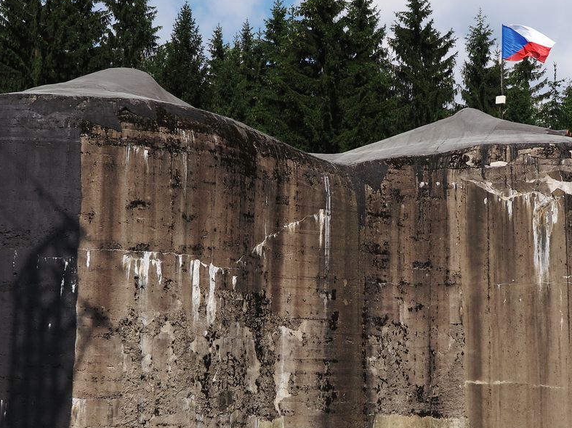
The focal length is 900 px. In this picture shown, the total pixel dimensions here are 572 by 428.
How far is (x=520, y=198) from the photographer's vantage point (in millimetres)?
16271

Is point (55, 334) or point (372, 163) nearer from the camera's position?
point (55, 334)

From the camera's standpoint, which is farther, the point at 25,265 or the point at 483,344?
the point at 483,344

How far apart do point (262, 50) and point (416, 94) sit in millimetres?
10268

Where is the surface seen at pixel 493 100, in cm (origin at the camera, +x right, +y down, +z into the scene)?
(1078, -591, 4631)

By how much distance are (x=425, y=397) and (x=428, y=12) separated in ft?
111

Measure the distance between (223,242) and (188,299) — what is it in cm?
116

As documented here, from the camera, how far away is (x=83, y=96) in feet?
46.6

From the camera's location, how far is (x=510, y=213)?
16289 millimetres

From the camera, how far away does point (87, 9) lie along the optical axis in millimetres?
45701

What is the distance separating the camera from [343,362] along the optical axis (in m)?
16.1

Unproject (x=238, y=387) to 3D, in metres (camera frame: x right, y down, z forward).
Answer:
(-0.78, 2.84, 14.64)

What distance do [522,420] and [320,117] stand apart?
22041 millimetres

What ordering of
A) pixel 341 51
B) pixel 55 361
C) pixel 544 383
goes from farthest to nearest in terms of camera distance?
pixel 341 51 > pixel 544 383 > pixel 55 361

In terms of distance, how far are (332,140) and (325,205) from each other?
66.5 feet

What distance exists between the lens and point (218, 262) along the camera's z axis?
14.6 meters

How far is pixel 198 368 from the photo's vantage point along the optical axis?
46.3 feet

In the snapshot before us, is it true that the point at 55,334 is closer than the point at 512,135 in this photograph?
Yes

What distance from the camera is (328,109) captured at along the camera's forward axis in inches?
1442

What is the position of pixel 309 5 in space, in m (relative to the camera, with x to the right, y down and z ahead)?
(1.03, -8.76, 37.98)

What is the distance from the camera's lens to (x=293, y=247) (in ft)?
51.7

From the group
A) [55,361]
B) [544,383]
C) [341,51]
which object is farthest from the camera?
[341,51]

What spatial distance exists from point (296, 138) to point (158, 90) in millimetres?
19454
